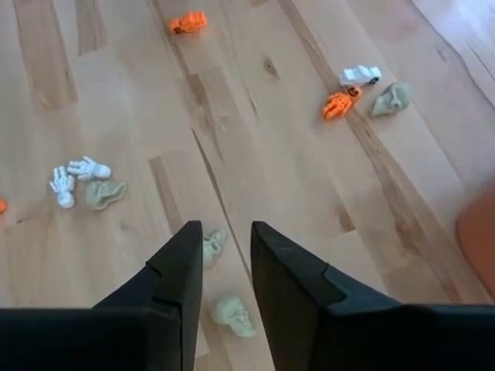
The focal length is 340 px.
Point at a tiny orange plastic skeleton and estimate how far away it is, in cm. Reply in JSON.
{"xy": [341, 101], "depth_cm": 26.4}
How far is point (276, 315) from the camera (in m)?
0.08
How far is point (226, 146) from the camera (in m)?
0.28
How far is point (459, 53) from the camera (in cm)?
27.7
